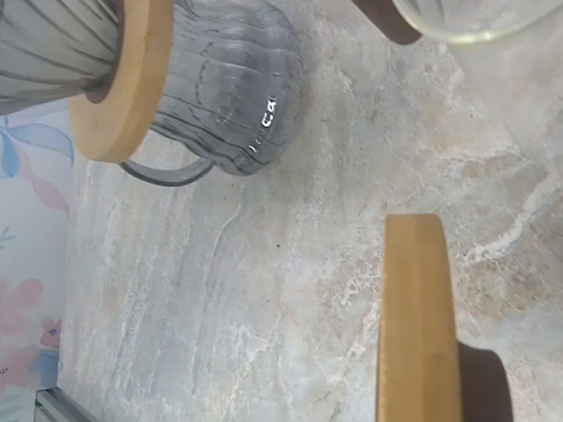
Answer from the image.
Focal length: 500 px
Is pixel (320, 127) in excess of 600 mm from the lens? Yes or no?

no

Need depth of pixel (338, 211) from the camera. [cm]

30.3

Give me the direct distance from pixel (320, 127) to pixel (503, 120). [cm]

13.3

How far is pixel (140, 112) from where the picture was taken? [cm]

27.7

